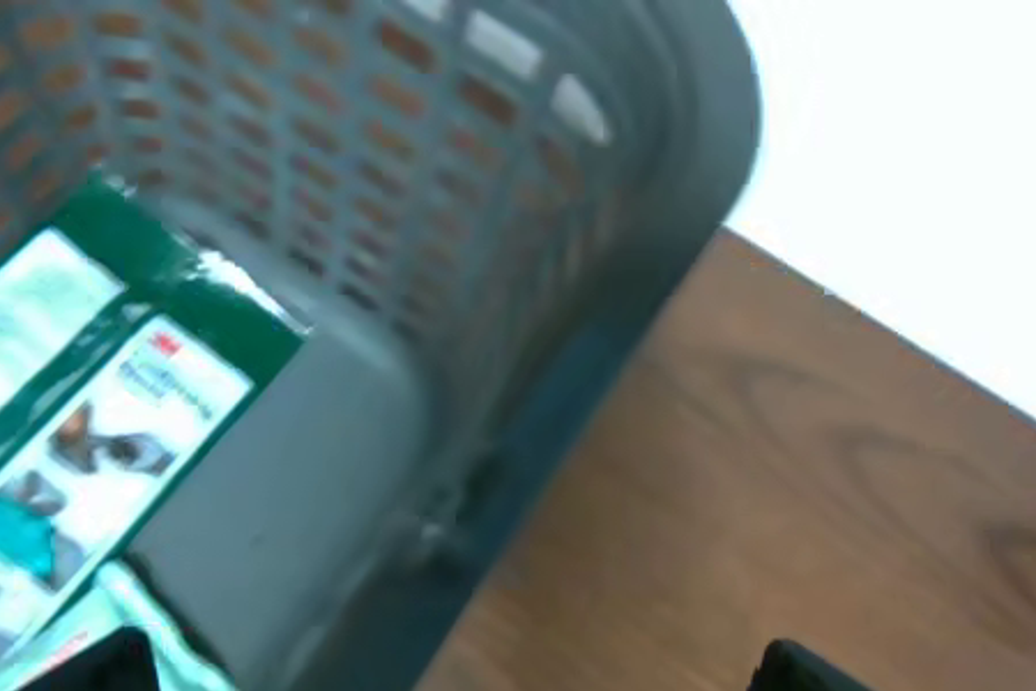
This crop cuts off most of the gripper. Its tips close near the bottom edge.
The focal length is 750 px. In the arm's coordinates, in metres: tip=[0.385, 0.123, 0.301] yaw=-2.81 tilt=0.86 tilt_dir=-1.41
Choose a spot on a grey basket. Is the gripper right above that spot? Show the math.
Grey basket: pixel (459, 162)
Spot straight below the gripper: (415, 689)
Error right in the image ≈ 0.022 m
Error up in the image ≈ 0.188 m
Image right, in the arm's axes = (cos(yaw), sin(yaw)) = (cos(-2.81), sin(-2.81)) = (-0.946, -0.326)
Image up, in the arm's axes = (-sin(yaw), cos(yaw)) = (0.326, -0.946)
Move = error right × image right + error up × image up = 0.022 × (-0.946, -0.326) + 0.188 × (0.326, -0.946) = (0.040, -0.185) m
Target = tip + move = (0.385, 0.123) + (0.040, -0.185) = (0.425, -0.062) m
Distance to move = √(0.040² + (-0.185)²) = 0.189 m
Lined up (within 0.02 m)? 0.189 ≥ 0.02, so no
